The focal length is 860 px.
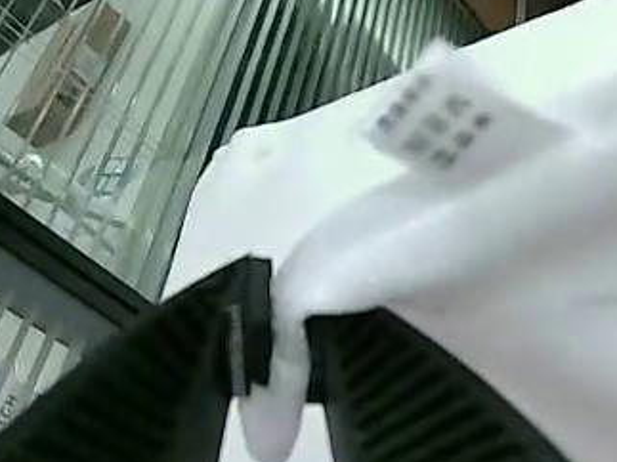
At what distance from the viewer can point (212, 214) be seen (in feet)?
2.43

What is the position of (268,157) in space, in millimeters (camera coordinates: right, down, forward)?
(-34, -63, 735)

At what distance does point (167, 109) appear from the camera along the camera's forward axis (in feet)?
3.31

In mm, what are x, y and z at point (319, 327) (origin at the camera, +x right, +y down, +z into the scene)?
(2, 13, 121)

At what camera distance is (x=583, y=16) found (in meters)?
0.58

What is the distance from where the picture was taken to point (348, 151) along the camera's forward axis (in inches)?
26.22

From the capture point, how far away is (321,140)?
699 mm

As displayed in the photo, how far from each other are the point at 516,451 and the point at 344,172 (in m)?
0.56

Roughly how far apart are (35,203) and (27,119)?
8.8 centimetres

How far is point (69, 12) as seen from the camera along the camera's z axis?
0.94 metres

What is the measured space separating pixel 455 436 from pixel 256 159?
65.8 cm

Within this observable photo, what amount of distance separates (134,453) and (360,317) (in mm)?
38

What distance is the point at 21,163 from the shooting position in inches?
33.71

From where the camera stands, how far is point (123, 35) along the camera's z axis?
987 mm

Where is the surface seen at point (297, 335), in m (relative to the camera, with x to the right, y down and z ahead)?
(-0.002, 0.015, 0.125)

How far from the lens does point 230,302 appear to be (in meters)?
0.12

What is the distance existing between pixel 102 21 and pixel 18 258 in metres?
0.34
